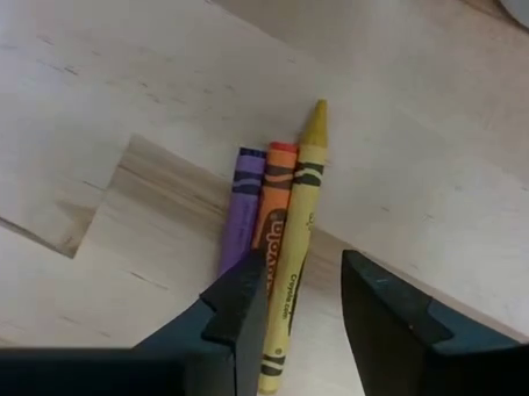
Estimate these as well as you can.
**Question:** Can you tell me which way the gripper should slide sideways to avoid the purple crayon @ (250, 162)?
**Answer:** right

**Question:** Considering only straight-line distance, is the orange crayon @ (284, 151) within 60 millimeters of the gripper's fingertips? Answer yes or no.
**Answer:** yes

